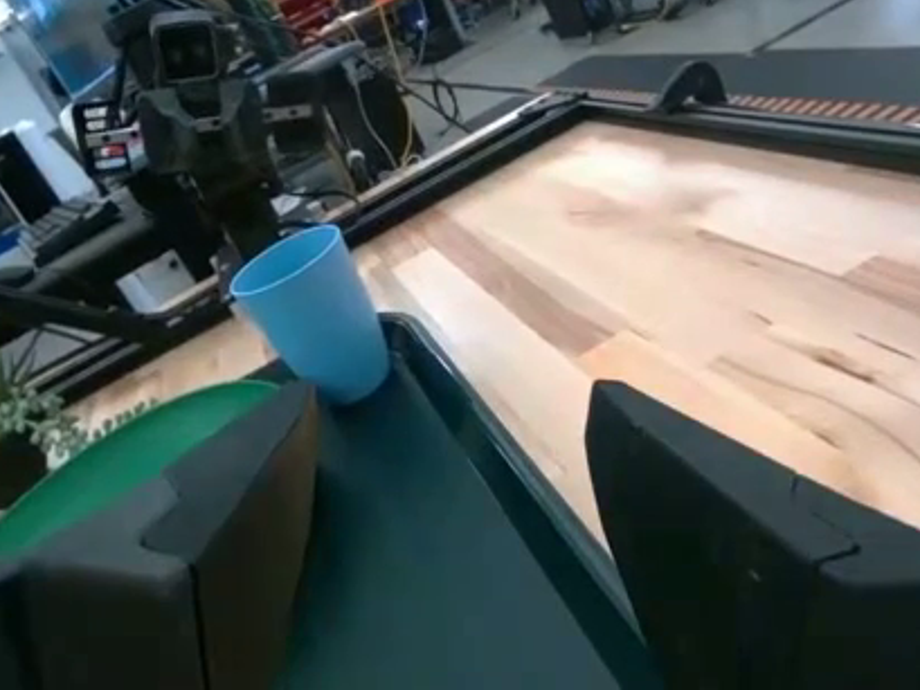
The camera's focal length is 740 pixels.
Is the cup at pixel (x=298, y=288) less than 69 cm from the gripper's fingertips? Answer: Yes
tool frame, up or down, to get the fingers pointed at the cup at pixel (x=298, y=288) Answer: Down
